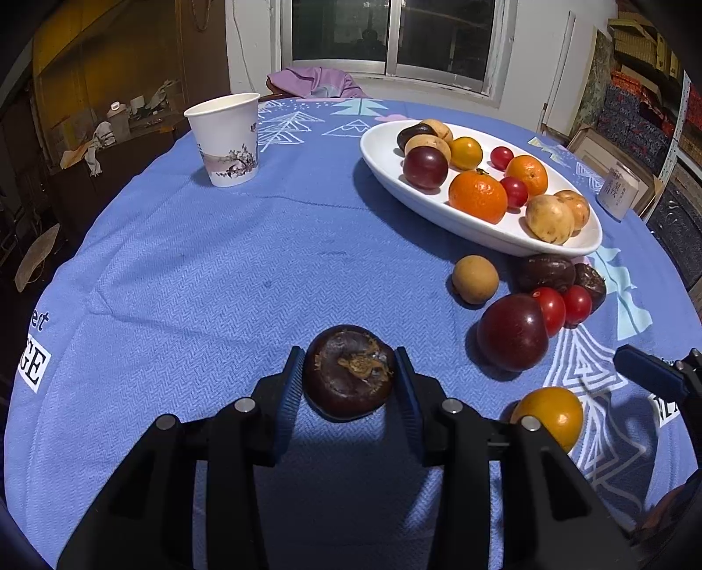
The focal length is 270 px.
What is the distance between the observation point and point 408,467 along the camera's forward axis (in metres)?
0.095

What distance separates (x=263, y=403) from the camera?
3.18 inches

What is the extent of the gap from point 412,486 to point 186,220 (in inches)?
9.29

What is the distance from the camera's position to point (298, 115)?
0.389 m

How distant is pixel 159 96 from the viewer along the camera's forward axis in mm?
819

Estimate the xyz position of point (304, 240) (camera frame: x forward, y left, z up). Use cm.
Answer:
(18.0, 2.9, 3.3)

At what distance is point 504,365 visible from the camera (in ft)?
0.362

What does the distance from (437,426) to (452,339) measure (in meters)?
0.073

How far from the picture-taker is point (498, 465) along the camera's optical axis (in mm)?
93

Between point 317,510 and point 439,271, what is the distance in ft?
0.496

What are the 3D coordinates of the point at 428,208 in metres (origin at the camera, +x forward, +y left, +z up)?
(0.157, -0.051, 0.050)

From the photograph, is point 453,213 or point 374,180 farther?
point 374,180

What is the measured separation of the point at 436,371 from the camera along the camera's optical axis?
0.125m

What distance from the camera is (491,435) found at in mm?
65

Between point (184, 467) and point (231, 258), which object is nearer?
point (184, 467)

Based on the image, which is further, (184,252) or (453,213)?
(184,252)

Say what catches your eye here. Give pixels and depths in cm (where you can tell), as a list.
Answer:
- dark brown water chestnut (349,372)
- purple garment (317,81): 81.0 cm
- white oval plate (386,153): 24.8 cm
- paper cup (226,137): 19.1 cm

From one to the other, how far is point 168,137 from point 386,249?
3.148 ft
